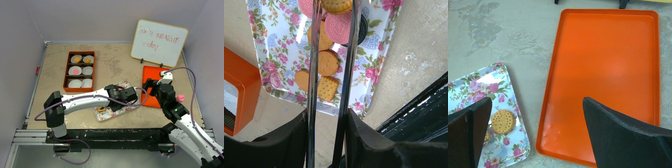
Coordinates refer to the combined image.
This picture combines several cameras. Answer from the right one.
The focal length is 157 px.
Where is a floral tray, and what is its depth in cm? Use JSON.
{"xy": [455, 92], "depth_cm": 36.6}
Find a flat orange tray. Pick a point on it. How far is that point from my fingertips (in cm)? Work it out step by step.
Where the fingertips would meet: at (536, 100), depth ≈ 15.0 cm
Flat orange tray: at (606, 67), depth ≈ 31.5 cm
Ahead = object depth − fingertip depth = 31.5 − 15.0 = 16.5 cm
Right of the fingertips ≈ 13.9 cm
Down from the fingertips ≈ -4.9 cm
Straight-line distance = √(ahead² + right² + down²) = √(16.5² + 13.9² + (-4.9)²) = 22.1 cm
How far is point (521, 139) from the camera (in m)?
0.304
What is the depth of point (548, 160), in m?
0.285
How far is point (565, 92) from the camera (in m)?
0.317
